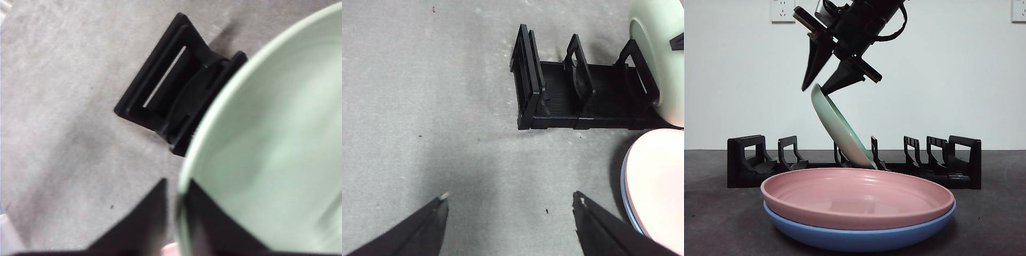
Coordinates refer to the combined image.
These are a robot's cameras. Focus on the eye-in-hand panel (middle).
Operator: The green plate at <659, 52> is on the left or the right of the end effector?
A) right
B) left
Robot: A
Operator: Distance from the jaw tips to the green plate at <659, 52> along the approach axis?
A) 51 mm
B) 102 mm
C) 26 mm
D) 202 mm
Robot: D
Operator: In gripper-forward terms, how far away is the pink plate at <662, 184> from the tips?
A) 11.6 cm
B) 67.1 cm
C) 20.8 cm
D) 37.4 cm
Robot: C
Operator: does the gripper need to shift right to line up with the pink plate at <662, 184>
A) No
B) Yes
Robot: B
